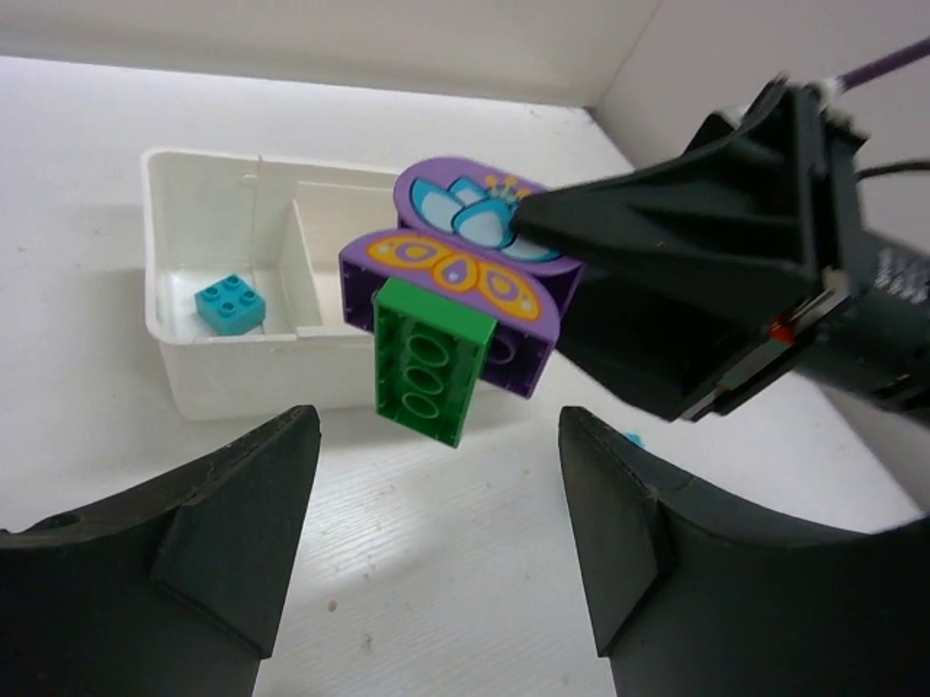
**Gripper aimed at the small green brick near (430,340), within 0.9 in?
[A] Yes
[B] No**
A

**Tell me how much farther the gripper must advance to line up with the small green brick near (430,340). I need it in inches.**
0.7 in.

